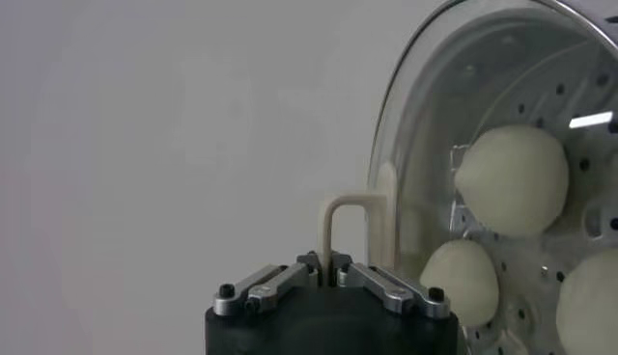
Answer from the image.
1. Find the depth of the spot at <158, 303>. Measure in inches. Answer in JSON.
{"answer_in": 20.6}
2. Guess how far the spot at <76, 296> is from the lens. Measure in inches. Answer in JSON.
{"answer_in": 20.4}
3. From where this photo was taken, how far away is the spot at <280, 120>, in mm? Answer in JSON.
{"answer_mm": 516}
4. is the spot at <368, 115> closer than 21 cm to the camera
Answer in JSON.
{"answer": false}
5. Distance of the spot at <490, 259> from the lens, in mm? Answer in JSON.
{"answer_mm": 276}
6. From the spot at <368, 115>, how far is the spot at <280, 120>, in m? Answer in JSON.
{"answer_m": 0.142}
